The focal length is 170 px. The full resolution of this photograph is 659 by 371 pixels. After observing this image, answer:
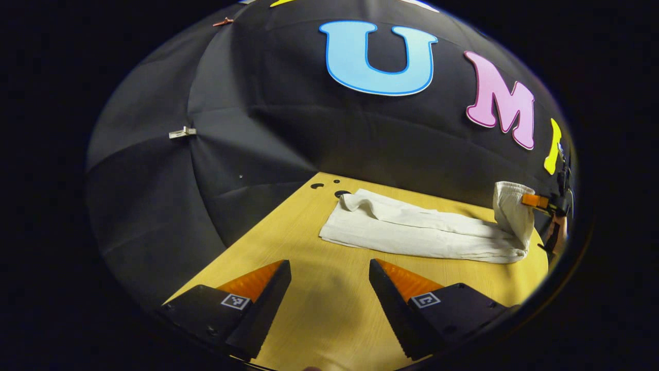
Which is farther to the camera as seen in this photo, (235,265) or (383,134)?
(383,134)

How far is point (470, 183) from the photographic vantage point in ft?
1.355

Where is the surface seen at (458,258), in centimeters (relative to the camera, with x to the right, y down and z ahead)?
(29.6, 17.9, 25.6)

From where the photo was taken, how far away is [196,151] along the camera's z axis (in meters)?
0.429

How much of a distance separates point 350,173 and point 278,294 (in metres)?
0.513

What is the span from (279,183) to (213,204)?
11.34 inches

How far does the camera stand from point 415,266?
261 mm

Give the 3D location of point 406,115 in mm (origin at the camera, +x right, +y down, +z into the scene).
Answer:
(205, -222, 363)

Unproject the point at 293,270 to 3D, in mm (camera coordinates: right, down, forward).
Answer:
(-63, 160, 251)

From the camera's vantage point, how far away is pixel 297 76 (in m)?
0.369

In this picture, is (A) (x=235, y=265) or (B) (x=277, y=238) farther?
(B) (x=277, y=238)

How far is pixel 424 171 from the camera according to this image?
46.6cm

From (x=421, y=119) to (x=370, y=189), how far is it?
0.305 meters

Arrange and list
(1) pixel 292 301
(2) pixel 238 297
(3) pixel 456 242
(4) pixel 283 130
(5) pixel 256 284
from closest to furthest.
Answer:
(2) pixel 238 297 < (5) pixel 256 284 < (1) pixel 292 301 < (3) pixel 456 242 < (4) pixel 283 130

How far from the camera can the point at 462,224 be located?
361mm

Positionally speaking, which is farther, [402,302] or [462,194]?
[462,194]

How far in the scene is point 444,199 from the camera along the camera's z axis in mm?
510

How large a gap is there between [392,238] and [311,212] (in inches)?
8.30

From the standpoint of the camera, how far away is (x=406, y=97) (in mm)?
326

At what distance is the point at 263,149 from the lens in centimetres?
53.3

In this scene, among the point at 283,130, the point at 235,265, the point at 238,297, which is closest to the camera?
the point at 238,297

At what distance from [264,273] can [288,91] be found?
51.6 cm

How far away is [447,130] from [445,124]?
0.059ft
